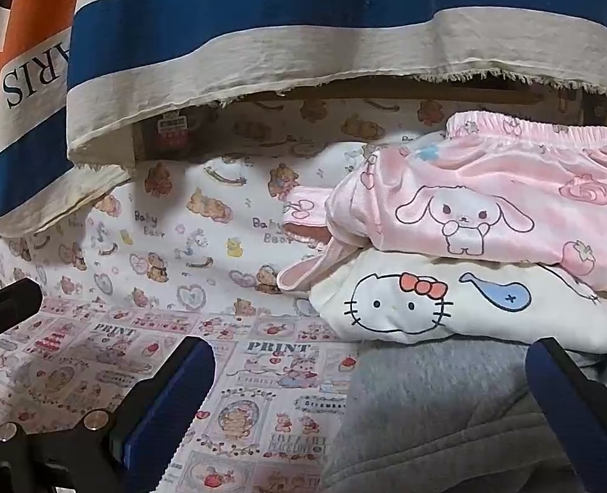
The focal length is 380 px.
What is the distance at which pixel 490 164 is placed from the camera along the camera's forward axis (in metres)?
0.174

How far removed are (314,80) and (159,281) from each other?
0.265 metres

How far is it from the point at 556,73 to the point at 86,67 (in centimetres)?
34.4

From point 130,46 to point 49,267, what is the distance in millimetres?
328

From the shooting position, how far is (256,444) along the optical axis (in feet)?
0.684

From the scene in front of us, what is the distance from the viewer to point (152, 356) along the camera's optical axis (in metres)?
0.299

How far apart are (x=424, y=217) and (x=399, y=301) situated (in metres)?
0.041

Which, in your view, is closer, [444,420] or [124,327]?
[444,420]

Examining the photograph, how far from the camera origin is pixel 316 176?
0.318 m

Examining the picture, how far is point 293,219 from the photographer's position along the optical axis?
0.688ft

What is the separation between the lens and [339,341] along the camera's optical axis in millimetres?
309

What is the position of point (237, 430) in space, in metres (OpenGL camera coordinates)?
(-0.046, -0.117, -0.221)

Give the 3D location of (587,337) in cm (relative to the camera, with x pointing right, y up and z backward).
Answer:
(11.5, -4.0, -12.0)

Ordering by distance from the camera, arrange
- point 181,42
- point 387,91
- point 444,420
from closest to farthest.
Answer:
1. point 444,420
2. point 181,42
3. point 387,91

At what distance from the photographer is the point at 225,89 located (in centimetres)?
24.4

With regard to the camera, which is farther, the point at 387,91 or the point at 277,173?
the point at 387,91

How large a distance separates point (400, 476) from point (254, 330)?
0.732 feet

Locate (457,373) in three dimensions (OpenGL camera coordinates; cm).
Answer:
(5.9, -5.2, -13.6)

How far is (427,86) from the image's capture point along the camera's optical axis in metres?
0.376

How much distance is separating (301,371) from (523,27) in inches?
11.75

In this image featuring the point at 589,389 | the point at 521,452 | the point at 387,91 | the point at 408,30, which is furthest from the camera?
the point at 387,91

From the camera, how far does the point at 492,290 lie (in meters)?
0.138

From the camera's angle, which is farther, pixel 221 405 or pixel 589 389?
pixel 221 405
